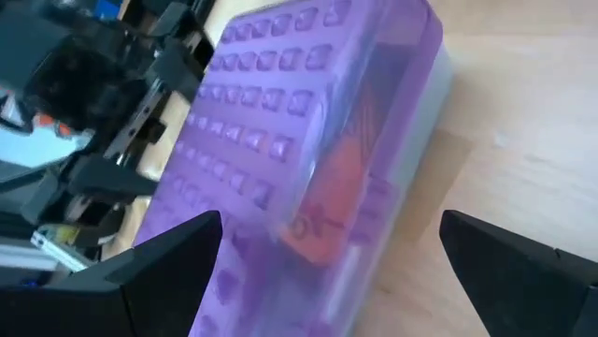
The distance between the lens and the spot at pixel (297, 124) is 11 cm.
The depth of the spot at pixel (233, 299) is 11 cm.
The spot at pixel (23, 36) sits 17 cm from the camera.
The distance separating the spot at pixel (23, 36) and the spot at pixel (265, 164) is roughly 17 cm.
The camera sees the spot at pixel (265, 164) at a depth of 11 cm.
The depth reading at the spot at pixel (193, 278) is 9 cm.
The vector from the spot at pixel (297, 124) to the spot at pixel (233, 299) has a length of 7 cm.
